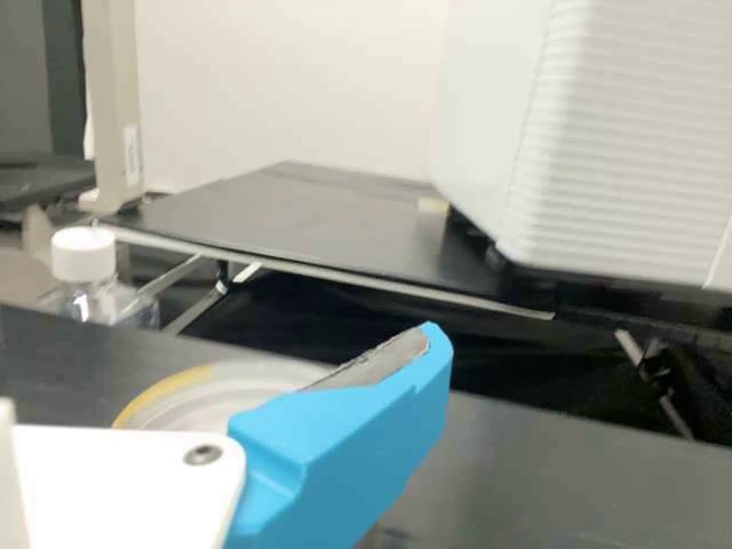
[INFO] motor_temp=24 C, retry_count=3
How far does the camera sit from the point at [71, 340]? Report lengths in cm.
26.2 cm
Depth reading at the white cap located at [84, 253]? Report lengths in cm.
38.6 cm
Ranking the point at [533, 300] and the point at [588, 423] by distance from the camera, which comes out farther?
The point at [533, 300]
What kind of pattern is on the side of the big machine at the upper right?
Its side has a row of parallel horizontal ridges.
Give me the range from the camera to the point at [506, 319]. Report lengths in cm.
76.1 cm
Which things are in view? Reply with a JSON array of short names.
["blue gripper finger", "white gripper mount", "screw", "round dish", "clear bottle", "black table", "large pale machine", "wall"]
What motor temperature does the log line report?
The log line reports a motor temperature of 24 C.
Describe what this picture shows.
A blue gripper finger on a white mount is held over a dark surface with a round dish and a capped clear bottle, with a black table and a large pale machine behind.
